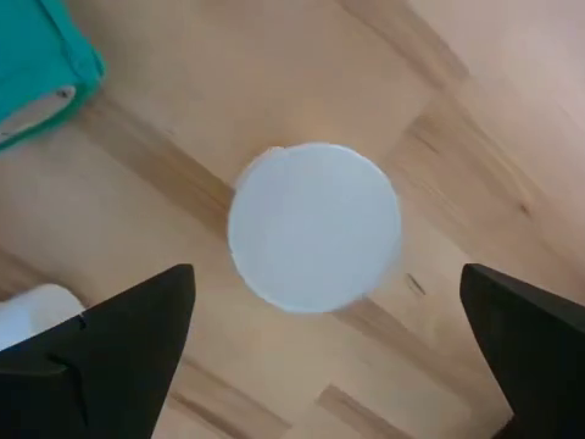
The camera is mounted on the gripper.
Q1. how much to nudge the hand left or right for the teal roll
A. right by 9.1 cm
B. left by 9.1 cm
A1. B

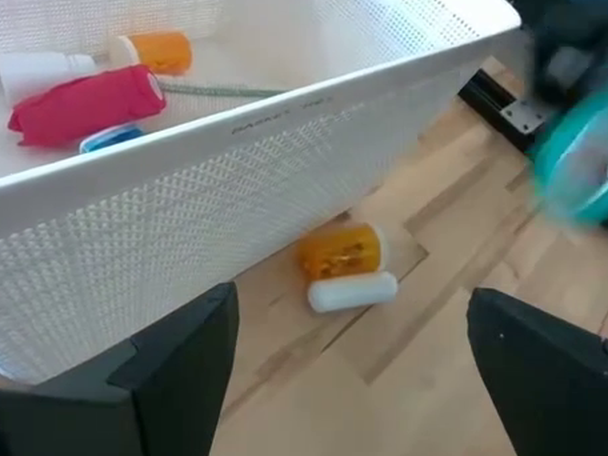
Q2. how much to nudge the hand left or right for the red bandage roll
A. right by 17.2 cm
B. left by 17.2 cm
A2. B

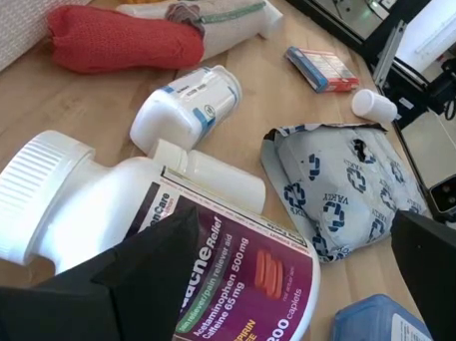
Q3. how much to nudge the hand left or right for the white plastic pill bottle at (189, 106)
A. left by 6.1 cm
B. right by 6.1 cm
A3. A

